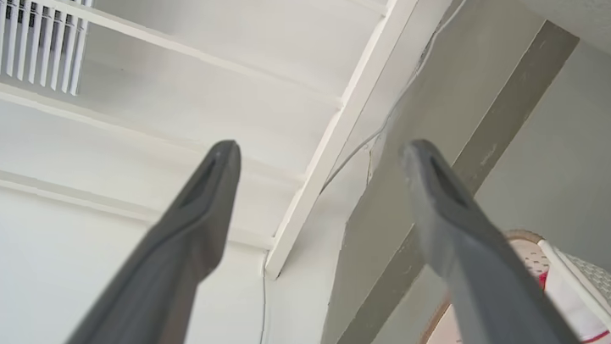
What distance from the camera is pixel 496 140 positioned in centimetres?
70.6

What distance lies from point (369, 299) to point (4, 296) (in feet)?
2.454

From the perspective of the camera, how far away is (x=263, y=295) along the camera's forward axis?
1.033 metres

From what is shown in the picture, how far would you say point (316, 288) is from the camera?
42.57 inches

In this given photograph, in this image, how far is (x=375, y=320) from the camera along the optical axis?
37.34 inches

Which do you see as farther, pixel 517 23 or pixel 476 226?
pixel 517 23

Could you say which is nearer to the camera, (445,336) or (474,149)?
(445,336)

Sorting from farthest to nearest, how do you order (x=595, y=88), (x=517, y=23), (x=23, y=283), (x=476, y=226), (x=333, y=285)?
(x=333, y=285) > (x=23, y=283) > (x=517, y=23) > (x=595, y=88) > (x=476, y=226)

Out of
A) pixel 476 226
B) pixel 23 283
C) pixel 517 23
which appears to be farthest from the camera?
pixel 23 283

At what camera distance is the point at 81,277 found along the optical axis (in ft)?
2.998

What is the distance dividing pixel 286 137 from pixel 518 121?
1.931 ft

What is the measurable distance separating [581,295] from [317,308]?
0.767 m

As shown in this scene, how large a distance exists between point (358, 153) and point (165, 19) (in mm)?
600

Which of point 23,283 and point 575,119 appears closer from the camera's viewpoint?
point 575,119

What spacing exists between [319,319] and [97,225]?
56.6 cm

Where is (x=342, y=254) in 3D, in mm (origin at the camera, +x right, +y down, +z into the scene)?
(98, 207, 1088)

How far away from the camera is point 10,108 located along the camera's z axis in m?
0.899

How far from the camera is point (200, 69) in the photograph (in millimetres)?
989

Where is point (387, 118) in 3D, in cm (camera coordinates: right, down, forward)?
(21.3, -13.8, 104.8)

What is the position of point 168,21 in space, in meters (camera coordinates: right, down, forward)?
(-0.319, -0.351, 0.934)

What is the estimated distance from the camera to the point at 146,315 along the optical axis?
67 millimetres

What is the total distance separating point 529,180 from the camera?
2.151 feet

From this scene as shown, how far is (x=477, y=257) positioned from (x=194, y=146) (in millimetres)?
808
